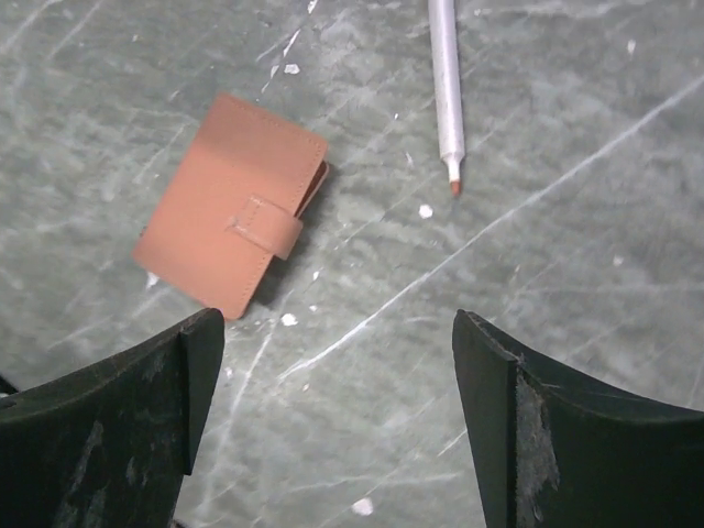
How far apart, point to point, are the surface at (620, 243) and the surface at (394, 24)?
17 centimeters

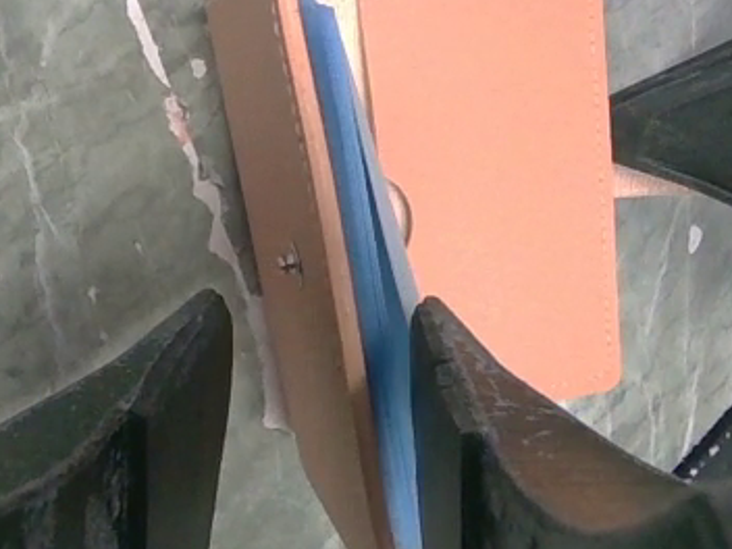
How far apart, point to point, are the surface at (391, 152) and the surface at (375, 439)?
7 centimeters

